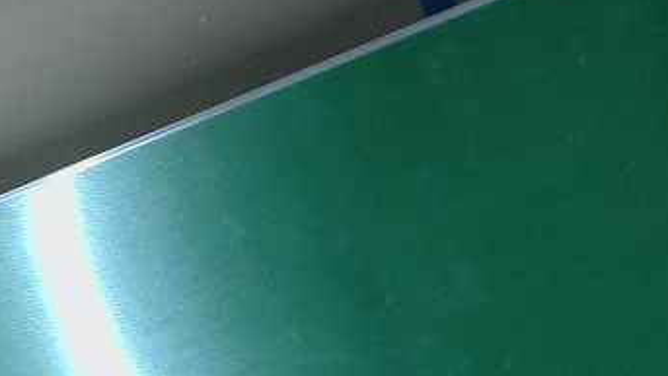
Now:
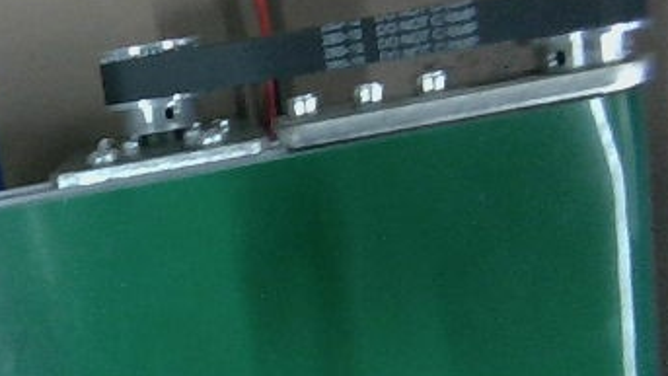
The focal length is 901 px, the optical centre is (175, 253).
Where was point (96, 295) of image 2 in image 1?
[624, 52]
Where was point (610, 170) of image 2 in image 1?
out of view
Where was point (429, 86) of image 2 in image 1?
out of view
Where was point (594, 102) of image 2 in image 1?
out of view
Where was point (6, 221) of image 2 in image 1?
[531, 0]
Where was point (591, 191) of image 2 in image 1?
out of view
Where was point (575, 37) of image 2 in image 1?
out of view
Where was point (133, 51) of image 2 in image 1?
out of view
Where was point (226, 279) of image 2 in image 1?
out of view
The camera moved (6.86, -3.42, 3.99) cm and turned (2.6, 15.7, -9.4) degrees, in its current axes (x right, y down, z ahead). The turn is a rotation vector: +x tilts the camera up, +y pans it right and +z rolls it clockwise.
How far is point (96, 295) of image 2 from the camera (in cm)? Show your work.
In image 1: (624, 52)
Lens distortion: small
With the camera's turn undone = (624, 52) rotated by (-2.6, -15.7, 9.4) degrees = (366, 160)
Parallax in x = 366 - 96 = 270 px
Pixels from centre = 366 - 175 = 191 px
Depth = (focal length × move right - pixels from centre × move ahead) / parallax = (901 × 6.86 - 191 × 3.99) / 270 = (6180.86 - 762.09) / 270 = 5418.77 / 270 = 20.1 cm
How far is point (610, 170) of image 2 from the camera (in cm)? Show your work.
In image 1: out of view, so can't triangulate
Depth ≈ 19.3 cm
